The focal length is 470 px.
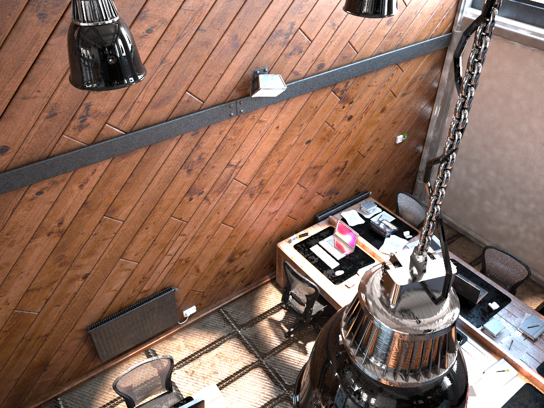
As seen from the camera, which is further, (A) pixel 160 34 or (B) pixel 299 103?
(B) pixel 299 103

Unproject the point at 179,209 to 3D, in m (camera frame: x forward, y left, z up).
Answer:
(5.00, 0.98, -0.05)

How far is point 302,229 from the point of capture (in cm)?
655

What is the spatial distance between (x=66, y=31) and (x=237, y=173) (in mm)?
2315

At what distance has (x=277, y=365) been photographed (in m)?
5.61

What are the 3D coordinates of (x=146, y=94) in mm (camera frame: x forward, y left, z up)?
(4081, 1084, 950)

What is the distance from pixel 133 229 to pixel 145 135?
1054mm

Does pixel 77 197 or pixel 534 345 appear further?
pixel 534 345

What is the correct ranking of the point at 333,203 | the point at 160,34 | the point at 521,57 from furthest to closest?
the point at 333,203 > the point at 521,57 > the point at 160,34

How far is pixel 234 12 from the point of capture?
4178 millimetres

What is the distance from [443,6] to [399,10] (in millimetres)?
821

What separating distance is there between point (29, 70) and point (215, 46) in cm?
157

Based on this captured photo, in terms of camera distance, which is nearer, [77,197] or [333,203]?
[77,197]

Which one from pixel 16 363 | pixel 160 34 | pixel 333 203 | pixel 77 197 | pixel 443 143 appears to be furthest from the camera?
pixel 443 143

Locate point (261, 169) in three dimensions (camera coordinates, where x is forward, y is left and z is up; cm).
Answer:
(542, 13, 40)

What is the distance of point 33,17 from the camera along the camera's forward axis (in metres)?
3.27

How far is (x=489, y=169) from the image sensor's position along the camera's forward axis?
667 cm

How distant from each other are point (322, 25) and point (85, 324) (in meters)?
4.02

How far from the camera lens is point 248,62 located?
455cm

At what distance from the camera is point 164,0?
12.3 ft

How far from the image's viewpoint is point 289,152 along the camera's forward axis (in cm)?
557

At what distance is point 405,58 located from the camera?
19.3ft

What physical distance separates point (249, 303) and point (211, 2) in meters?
3.85
